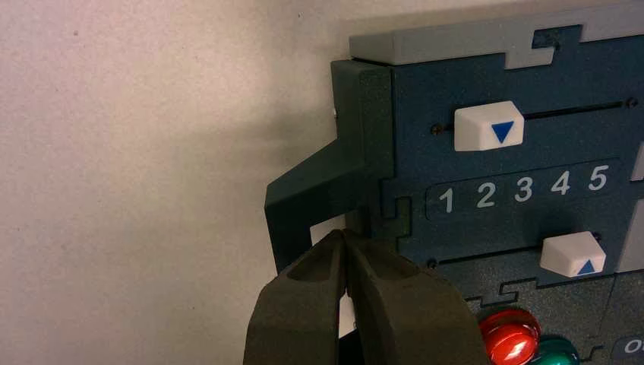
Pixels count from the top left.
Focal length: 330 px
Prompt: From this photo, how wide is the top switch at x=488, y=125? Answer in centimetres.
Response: I'd say 1.3 centimetres.

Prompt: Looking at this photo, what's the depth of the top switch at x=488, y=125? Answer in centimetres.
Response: 9.0 centimetres or so.

